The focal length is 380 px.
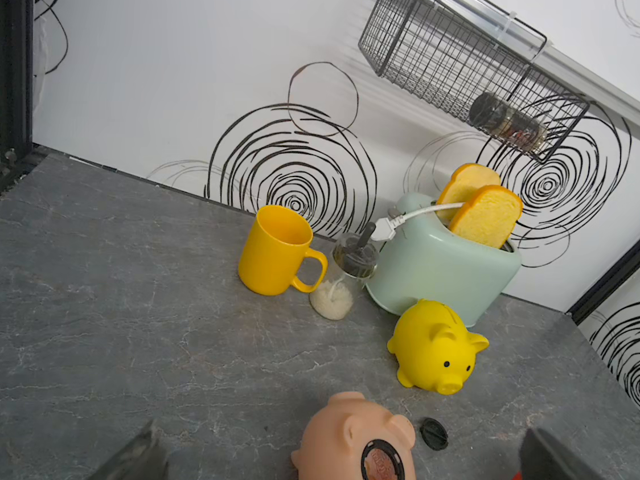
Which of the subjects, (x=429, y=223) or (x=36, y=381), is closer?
(x=36, y=381)

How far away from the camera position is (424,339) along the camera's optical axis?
1.625ft

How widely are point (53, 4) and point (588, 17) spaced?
78.3 centimetres

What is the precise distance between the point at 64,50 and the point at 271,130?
0.311 meters

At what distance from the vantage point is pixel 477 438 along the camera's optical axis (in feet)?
1.692

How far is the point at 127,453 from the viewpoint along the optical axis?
87mm

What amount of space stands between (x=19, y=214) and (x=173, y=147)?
237 millimetres

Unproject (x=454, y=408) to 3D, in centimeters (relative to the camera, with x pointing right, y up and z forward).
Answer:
(19.2, -22.2, 53.8)

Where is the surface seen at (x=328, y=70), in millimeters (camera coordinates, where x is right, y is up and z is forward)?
(15, 254, 605)

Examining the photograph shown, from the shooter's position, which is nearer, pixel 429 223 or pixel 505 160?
pixel 429 223

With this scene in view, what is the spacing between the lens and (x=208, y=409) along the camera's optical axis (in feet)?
1.326

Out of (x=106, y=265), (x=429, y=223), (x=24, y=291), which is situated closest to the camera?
(x=24, y=291)

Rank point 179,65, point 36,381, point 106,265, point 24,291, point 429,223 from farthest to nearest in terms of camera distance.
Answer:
1. point 179,65
2. point 429,223
3. point 106,265
4. point 24,291
5. point 36,381

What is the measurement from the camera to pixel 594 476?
7.4 centimetres

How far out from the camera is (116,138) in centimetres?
64.0

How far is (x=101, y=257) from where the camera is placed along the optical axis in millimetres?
489

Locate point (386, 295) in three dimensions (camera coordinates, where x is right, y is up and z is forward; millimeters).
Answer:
(106, -82, 601)

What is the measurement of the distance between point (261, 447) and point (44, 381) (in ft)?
0.681

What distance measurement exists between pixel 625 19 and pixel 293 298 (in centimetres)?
65.9

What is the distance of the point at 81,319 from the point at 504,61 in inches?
25.19

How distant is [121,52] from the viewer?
22.59 inches

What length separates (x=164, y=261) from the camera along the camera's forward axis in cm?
52.4

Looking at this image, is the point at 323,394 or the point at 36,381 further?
the point at 323,394
